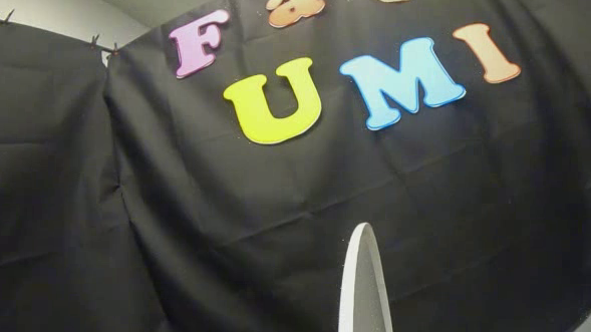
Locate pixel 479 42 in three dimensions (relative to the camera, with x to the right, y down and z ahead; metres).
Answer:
(0.693, -0.604, 1.094)

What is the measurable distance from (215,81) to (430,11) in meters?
0.918

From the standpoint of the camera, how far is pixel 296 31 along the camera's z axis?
1.208 metres

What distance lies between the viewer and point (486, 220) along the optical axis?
0.941m

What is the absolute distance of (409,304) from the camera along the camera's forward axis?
2.973 ft

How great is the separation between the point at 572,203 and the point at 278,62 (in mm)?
1268

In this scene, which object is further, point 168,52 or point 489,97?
point 168,52

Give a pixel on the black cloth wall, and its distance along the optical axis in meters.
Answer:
[132, 235], 1.097 meters

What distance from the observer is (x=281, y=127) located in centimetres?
110.5

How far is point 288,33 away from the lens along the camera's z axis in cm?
121.0

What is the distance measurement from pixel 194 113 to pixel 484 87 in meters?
1.066

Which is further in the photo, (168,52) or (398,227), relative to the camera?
(168,52)

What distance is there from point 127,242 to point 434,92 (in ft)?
4.112

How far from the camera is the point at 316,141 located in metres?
1.076

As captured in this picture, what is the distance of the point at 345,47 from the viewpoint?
3.787 ft

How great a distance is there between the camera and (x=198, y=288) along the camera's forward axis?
1.007 metres

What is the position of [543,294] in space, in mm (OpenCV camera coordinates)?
(879, 516, 848)

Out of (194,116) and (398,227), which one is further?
(194,116)
